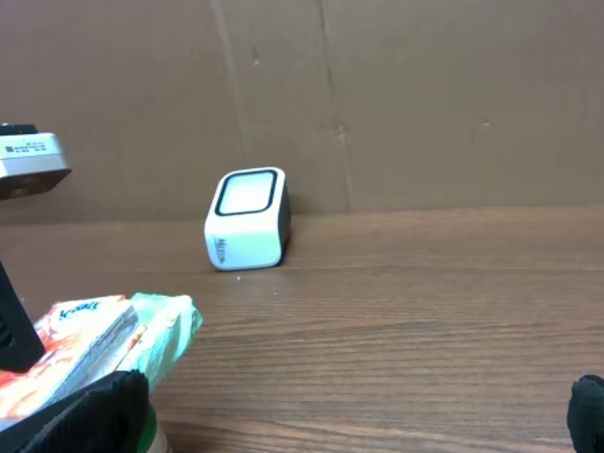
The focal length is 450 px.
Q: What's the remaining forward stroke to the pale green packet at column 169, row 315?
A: 5.8 inches.
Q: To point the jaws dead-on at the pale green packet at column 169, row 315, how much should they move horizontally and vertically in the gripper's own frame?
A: Left 4.5 inches, then down 3.2 inches.
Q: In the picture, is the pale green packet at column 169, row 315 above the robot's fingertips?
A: Yes.
